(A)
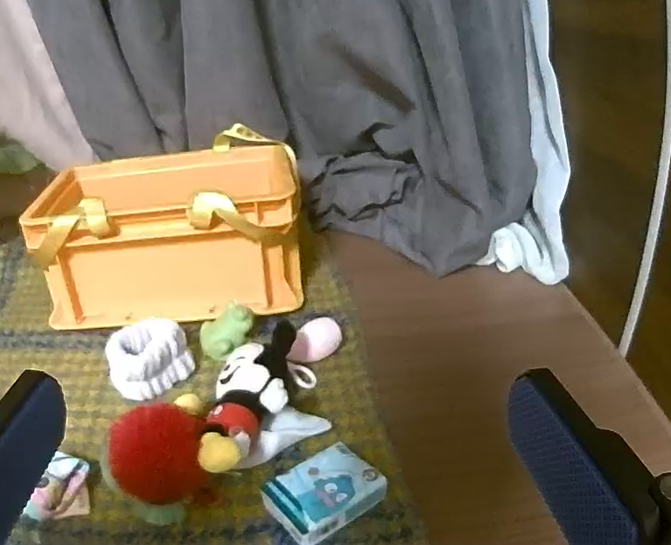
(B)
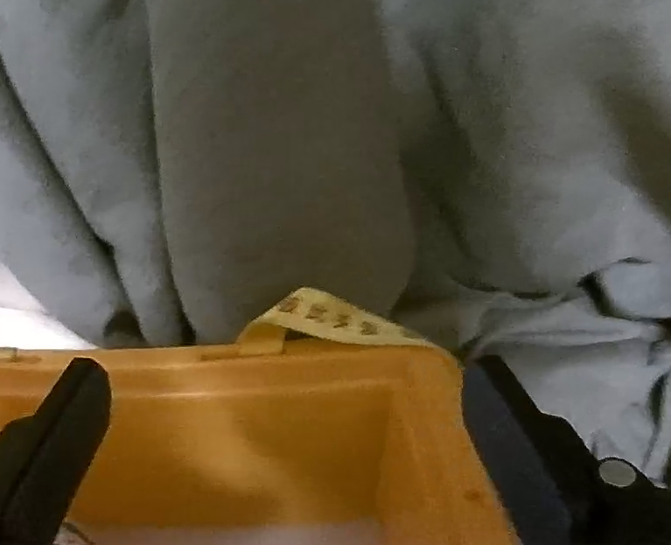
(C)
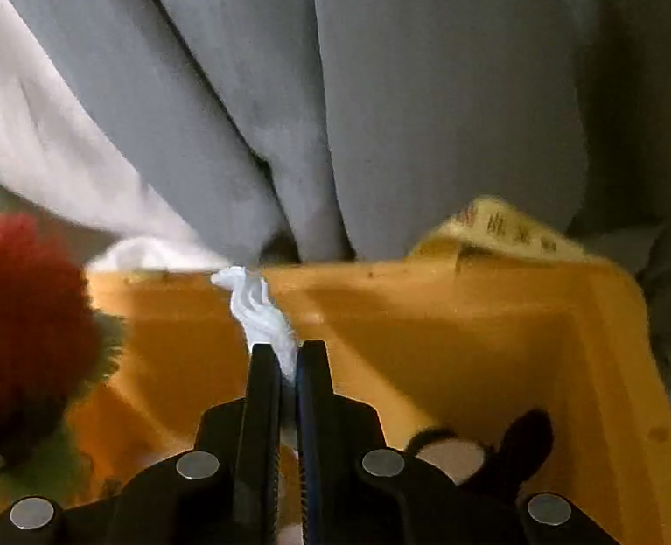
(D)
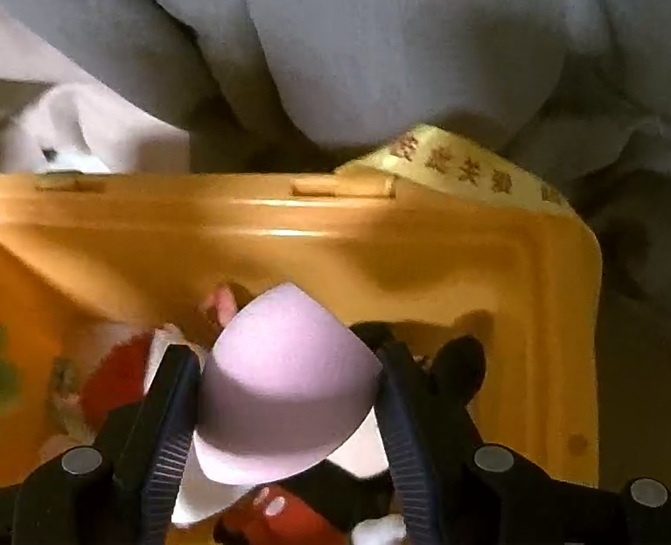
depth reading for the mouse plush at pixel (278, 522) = 19 centimetres
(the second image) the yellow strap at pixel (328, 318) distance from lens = 23 centimetres
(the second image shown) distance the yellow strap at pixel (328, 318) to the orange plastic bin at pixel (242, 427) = 7 centimetres
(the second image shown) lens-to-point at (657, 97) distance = 18 centimetres
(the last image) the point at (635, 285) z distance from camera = 28 centimetres
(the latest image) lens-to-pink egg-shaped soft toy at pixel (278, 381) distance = 10 centimetres
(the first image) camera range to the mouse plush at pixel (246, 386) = 41 centimetres
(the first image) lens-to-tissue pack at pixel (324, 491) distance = 34 centimetres
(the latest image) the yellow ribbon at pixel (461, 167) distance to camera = 17 centimetres
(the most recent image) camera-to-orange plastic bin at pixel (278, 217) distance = 20 centimetres
